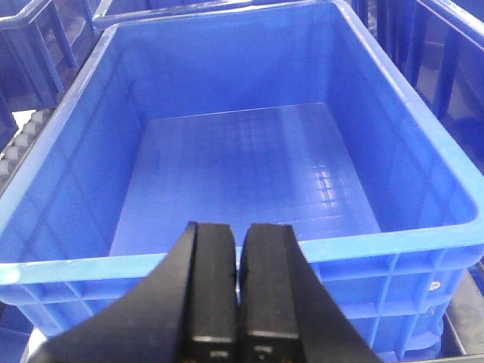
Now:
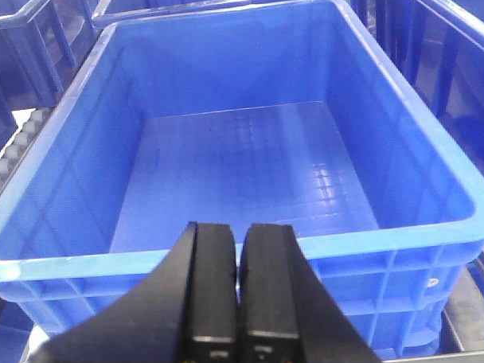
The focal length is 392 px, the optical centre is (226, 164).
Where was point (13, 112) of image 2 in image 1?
[13, 113]
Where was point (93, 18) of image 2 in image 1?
[94, 19]
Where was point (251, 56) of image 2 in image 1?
[252, 58]
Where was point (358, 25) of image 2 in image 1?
[359, 27]
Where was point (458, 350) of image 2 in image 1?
[460, 353]
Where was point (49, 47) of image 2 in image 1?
[50, 48]
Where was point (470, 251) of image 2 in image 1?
[473, 255]
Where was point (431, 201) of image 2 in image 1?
[432, 203]
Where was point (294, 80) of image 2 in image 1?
[295, 81]
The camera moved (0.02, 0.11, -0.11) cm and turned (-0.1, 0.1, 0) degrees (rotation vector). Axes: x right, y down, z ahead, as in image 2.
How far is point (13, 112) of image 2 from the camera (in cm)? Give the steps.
Match in image 1: (13, 113)
Lens distortion: small
Without the rotation = (13, 113) rotated by (0.1, -0.1, 0) degrees = (12, 112)
Parallax in x = 12 - 13 = -1 px, too small to triangulate
Depth by eye ~ 69.9 cm
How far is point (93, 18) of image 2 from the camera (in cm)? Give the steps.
Match in image 1: (94, 19)
Lens distortion: small
Without the rotation = (94, 19) rotated by (0.1, -0.1, 0) degrees = (93, 18)
Parallax in x = 93 - 93 = 0 px, too small to triangulate
Depth by eye ~ 58.7 cm
